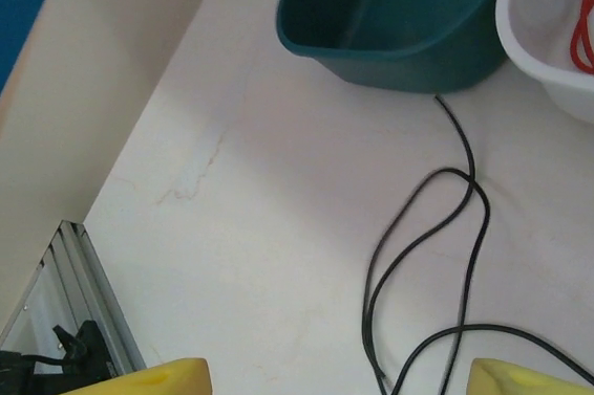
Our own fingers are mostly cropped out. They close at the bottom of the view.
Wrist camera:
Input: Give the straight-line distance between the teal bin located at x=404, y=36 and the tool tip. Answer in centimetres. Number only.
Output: 27
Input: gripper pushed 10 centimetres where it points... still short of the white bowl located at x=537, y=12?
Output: Yes
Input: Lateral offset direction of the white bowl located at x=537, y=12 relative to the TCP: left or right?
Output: right
